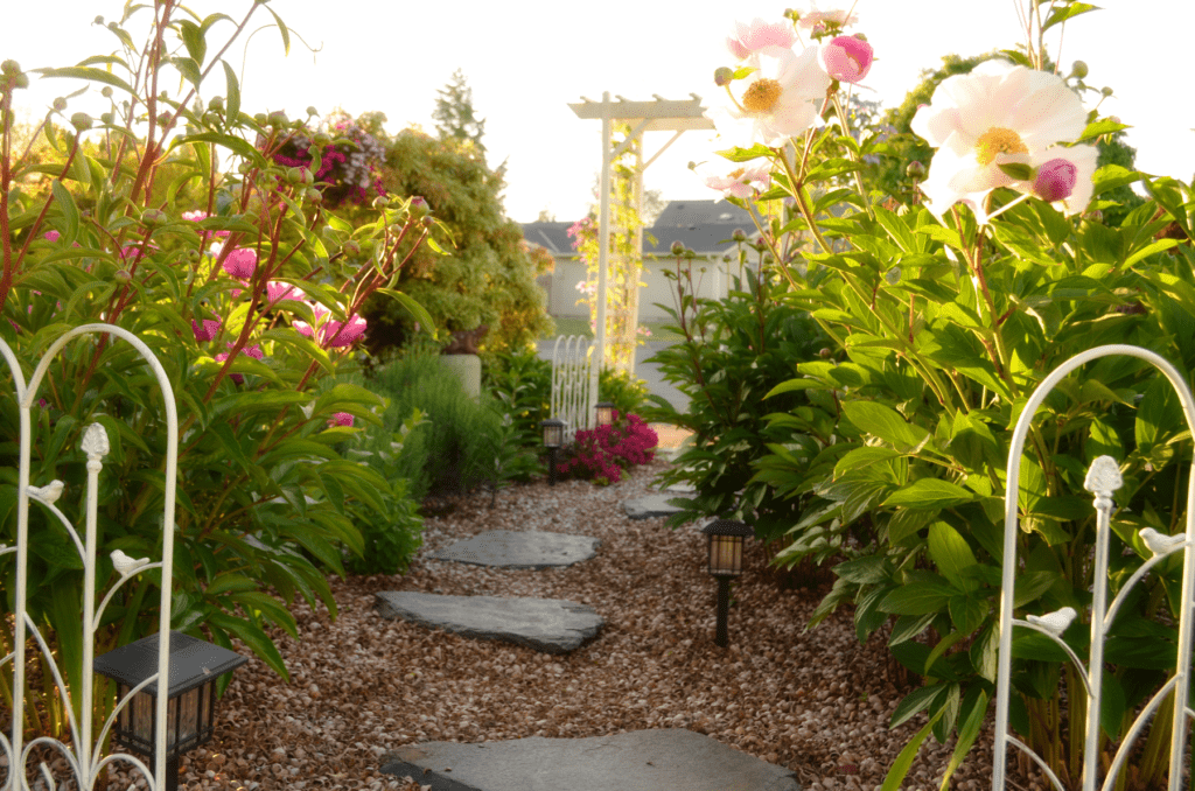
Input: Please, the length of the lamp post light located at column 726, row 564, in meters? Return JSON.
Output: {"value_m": 0.31}
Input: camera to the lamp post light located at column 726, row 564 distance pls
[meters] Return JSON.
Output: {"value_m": 2.78}
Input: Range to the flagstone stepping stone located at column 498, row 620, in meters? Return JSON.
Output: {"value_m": 2.93}
